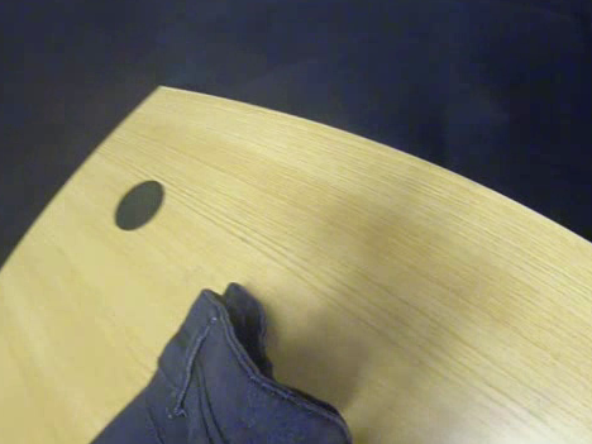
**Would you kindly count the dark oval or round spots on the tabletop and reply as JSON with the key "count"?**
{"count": 1}

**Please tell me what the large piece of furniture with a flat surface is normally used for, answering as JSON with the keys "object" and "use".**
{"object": "table", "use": "providing a flat surface for working or placing things on"}

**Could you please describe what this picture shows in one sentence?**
A dark piece of stitched fabric, which looks like folded clothing, lies on a light wood-grain table with a dark round spot near one corner, against a dark background.

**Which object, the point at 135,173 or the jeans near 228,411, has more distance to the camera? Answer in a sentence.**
Of the point at 135,173 and the jeans near 228,411, the more distant from the viewpoint is the point at 135,173.

